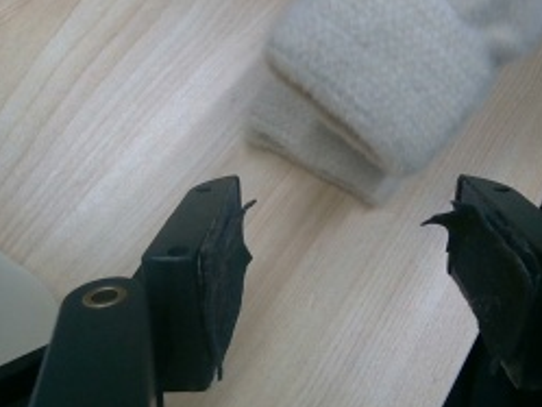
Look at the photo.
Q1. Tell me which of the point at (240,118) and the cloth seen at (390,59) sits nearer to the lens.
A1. the cloth seen at (390,59)

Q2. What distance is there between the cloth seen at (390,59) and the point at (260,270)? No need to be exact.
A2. 0.10 metres

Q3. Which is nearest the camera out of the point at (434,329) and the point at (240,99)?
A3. the point at (434,329)

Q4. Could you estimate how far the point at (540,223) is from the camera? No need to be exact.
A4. 0.08 metres

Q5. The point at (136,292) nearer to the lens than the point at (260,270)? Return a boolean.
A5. true

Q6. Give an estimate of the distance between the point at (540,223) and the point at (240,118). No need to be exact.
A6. 0.16 metres

